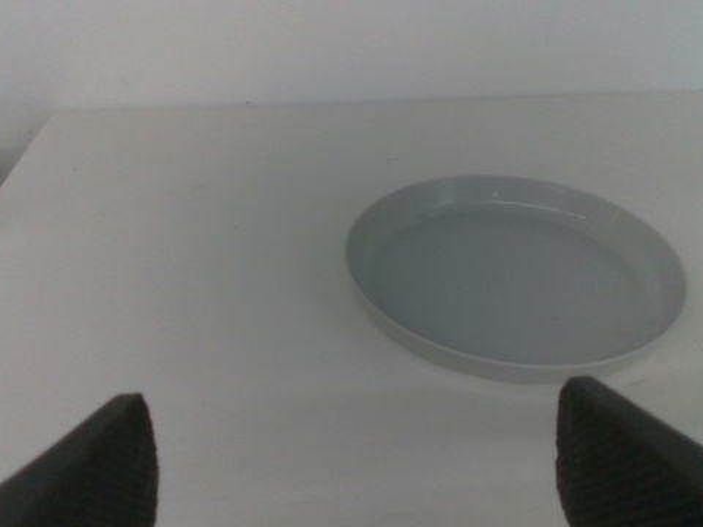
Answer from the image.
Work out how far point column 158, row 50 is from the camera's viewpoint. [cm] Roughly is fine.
approx. 56 centimetres
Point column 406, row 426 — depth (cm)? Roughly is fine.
approx. 29 centimetres
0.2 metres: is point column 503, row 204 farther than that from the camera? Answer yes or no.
yes
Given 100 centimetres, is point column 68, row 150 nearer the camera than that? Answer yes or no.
yes
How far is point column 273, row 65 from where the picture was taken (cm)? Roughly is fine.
approx. 58 centimetres
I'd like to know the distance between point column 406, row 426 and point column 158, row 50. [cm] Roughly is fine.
approx. 41 centimetres
